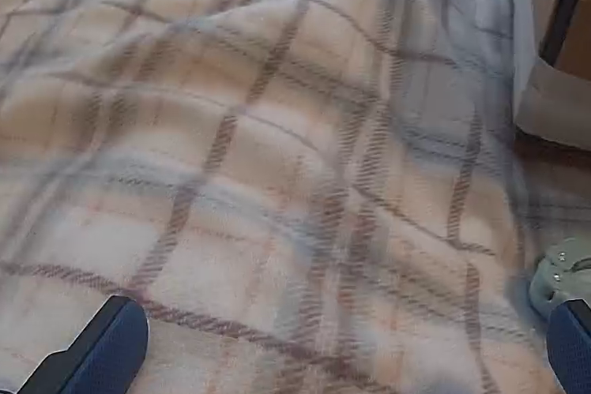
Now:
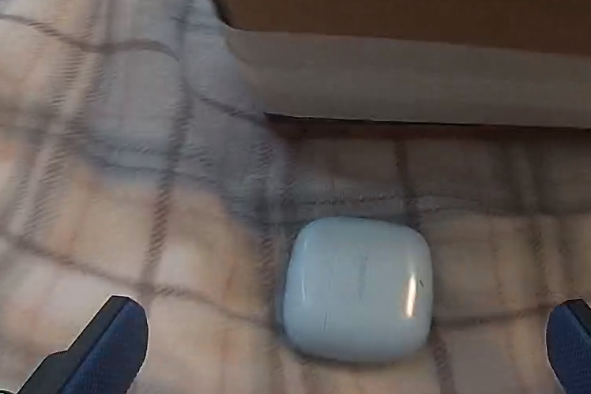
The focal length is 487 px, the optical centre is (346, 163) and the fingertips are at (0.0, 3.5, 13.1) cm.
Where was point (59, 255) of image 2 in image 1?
[392, 207]
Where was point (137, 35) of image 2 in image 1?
[432, 50]
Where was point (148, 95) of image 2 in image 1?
[444, 99]
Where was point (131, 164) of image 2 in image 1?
[433, 150]
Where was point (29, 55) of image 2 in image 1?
[347, 41]
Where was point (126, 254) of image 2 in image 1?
[434, 218]
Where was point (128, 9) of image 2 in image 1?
[422, 27]
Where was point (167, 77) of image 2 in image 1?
[460, 89]
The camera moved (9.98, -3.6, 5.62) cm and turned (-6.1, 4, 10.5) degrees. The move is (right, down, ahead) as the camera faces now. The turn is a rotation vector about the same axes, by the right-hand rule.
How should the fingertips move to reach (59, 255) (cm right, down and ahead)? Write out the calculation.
Same point in image 1: (392, 207)
Lens distortion: too large to triangulate
Depth ≈ 13.9 cm
Right of the camera ≈ -9.5 cm
Down from the camera ≈ 3.0 cm
Offset = (right, down, depth) - fingertips = (-9.5, 3.0, 13.9) - (0.0, 3.5, 13.1) = (-9.5, -0.5, 0.8) cm
Is that point where the fingertips would close? no
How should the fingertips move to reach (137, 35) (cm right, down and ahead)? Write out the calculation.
Same point in image 1: (432, 50)
Lens distortion: too large to triangulate
Depth ≈ 18.2 cm
Right of the camera ≈ -8.6 cm
Down from the camera ≈ -5.3 cm
Offset = (right, down, depth) - fingertips = (-8.6, -5.3, 18.2) - (0.0, 3.5, 13.1) = (-8.6, -8.8, 5.1) cm
Is that point where the fingertips would close? no
